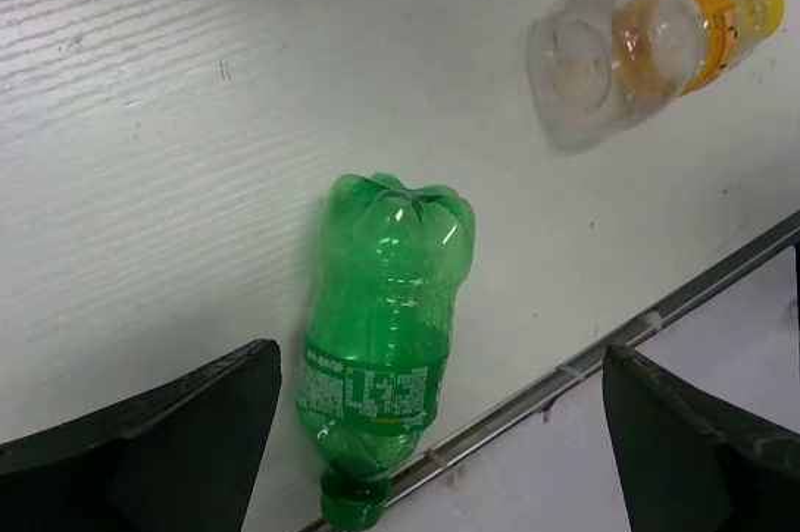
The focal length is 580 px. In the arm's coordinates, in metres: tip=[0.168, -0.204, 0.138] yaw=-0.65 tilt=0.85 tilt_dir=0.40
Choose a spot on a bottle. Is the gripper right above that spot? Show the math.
Bottle: at (397, 246)
Where the gripper would land: (341, 300)
Offset right in the picture ~ 0.018 m
Offset up in the picture ~ 0.021 m
Picture right, in the arm's axes = (cos(yaw), sin(yaw)) = (cos(-0.65), sin(-0.65)) = (0.796, -0.605)
Picture up, in the arm's axes = (-sin(yaw), cos(yaw)) = (0.605, 0.796)
Move = offset right * picture right + offset up * picture up = 0.018 * (0.796, -0.605) + 0.021 * (0.605, 0.796) = (0.027, 0.006) m
Target = tip + move = (0.168, -0.204) + (0.027, 0.006) = (0.195, -0.198) m
Length of the move = sqrt(0.027**2 + 0.006**2) = 0.028 m
Lined up (within 0.02 m)? 0.028 >= 0.02, so no
